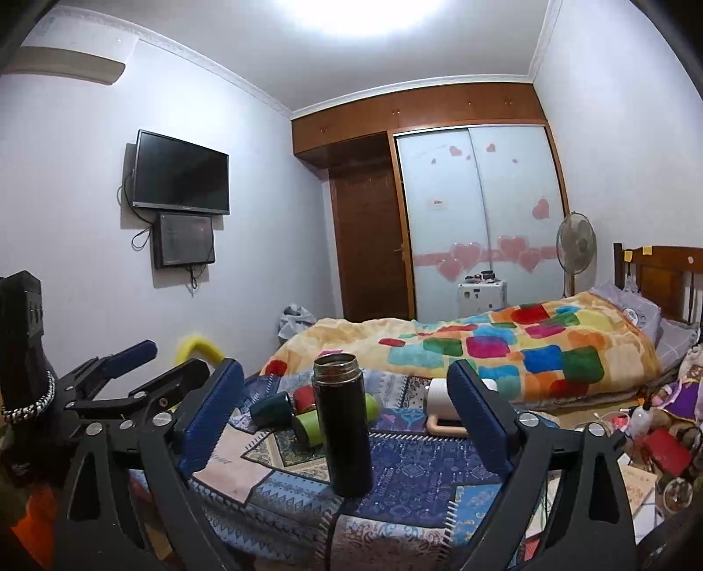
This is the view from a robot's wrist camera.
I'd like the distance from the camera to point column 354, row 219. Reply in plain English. The distance between the lens and point column 354, row 219 is 309.1 centimeters.
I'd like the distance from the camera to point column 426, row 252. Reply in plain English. The distance between the lens and point column 426, row 252 is 226.5 centimeters.
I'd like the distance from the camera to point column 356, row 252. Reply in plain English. The distance between the lens and point column 356, row 252 is 314.1 centimeters.
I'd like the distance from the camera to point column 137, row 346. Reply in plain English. The distance between the lens and point column 137, row 346 is 18.0 centimeters.
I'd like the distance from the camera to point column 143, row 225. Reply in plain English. The distance between the lens and point column 143, row 225 is 109.7 centimeters.
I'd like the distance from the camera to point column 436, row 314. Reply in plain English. The distance between the lens and point column 436, row 314 is 229.2 centimeters.
